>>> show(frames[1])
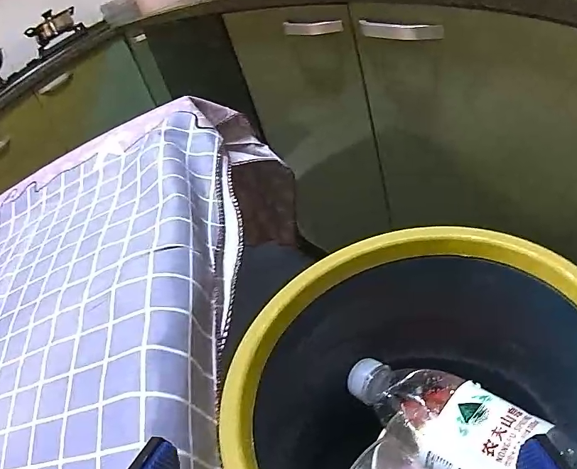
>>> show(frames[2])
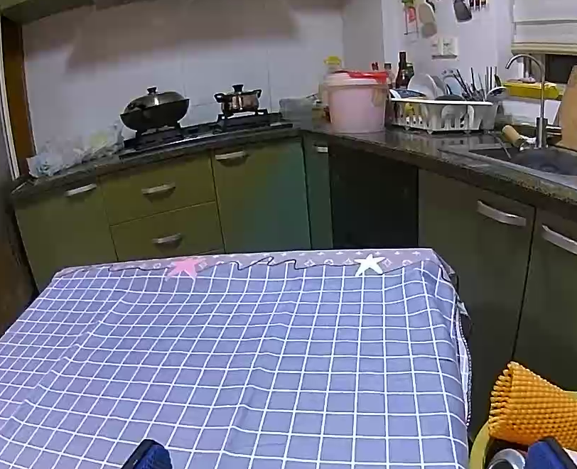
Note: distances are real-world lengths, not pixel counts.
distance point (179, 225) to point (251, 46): 1080 millimeters
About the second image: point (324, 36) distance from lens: 2322 millimeters
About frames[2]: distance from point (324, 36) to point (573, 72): 1502 millimeters
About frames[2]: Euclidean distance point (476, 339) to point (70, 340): 861 millimeters
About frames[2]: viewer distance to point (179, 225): 1833 millimeters
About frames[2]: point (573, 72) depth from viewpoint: 1118 millimeters
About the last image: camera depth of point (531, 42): 1311 millimeters
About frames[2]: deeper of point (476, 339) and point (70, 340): point (476, 339)
